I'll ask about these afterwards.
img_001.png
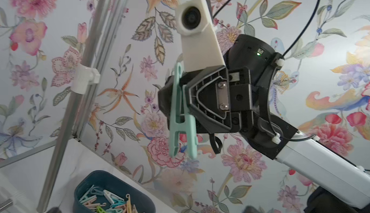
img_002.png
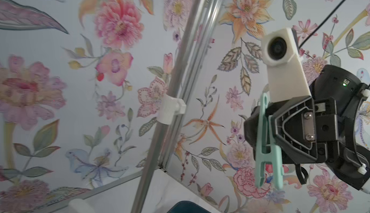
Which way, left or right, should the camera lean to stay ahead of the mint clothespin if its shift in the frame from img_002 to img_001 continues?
left
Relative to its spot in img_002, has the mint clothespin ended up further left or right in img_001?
left
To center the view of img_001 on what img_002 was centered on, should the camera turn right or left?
left
